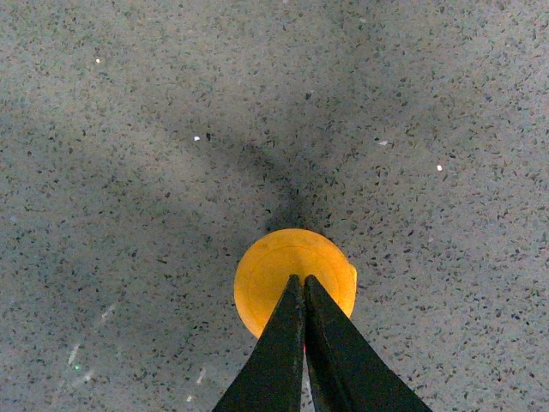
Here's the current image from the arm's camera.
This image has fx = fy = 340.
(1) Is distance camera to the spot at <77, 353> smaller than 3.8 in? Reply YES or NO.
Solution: NO
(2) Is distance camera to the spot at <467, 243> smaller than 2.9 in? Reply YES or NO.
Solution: NO
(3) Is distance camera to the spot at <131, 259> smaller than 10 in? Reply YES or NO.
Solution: YES
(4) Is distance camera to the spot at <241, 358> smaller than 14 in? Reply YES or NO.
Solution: YES
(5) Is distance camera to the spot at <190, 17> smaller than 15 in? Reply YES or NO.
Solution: YES
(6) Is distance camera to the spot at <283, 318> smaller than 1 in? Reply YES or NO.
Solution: NO
